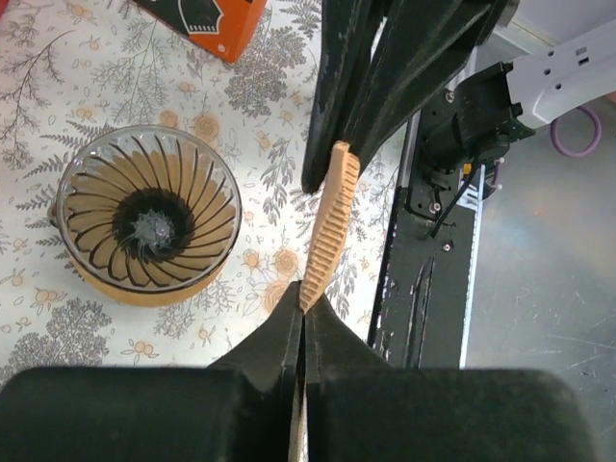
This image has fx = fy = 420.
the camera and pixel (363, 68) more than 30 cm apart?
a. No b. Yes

a

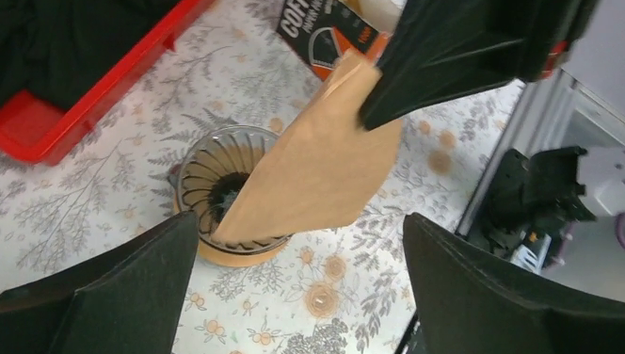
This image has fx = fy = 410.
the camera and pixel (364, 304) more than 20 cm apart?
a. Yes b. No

a

